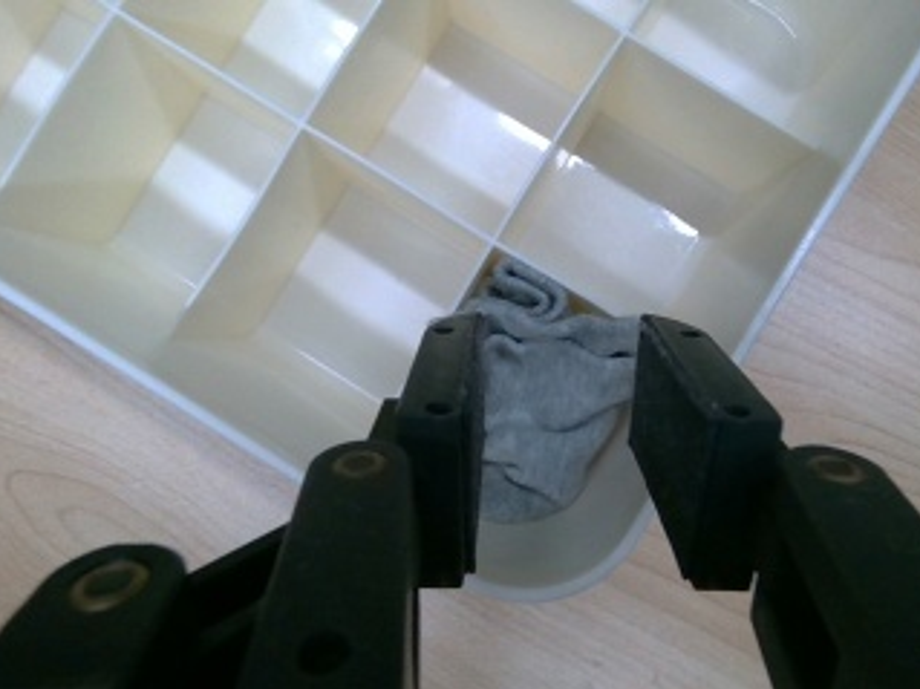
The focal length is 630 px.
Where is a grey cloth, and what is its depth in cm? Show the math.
Position in the image: (555, 353)
Opposite edges: (547, 277), (566, 504)
Apparent size = √((566 - 547)² + (504 - 277)²) = 228 px
Actual size ≈ 6.0 cm
Depth = focal length × actual size / apparent size = 630 × 6.0 / 228 = 16.6 cm
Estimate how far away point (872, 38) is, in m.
0.176
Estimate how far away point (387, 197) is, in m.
0.197
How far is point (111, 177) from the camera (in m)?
0.191
